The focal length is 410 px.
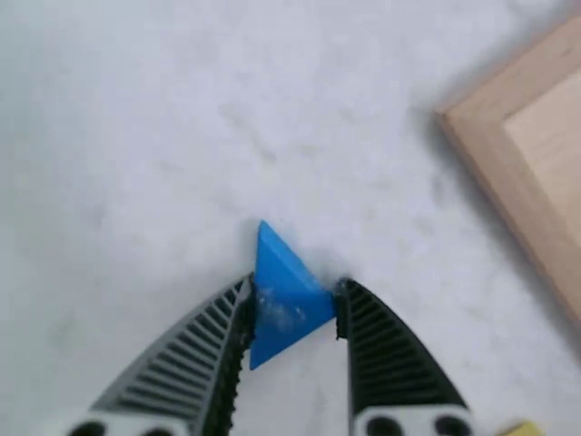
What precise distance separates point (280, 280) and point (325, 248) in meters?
0.016

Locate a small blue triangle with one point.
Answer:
[272,272]

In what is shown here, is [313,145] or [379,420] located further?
[313,145]

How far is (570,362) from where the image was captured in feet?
0.422

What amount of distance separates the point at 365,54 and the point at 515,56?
0.113ft

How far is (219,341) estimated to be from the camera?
9.6 cm

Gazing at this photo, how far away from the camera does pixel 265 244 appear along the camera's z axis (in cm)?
11.1

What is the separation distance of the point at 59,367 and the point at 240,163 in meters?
0.094

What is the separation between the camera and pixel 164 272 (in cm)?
12.2

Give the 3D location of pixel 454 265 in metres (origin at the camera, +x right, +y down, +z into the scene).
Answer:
(0.047, 0.013, 0.118)

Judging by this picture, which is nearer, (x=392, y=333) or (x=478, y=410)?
(x=392, y=333)

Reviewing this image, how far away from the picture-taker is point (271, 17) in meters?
0.096

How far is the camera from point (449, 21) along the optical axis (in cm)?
9.5

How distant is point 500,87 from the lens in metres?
0.097

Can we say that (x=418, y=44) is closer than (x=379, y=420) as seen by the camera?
No

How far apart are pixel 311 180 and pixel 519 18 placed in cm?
6.1

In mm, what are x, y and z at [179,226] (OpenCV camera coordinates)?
(-31, 2, 116)

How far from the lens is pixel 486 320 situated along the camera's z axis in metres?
0.124

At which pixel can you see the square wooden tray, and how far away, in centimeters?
(508, 145), 10.2 centimeters
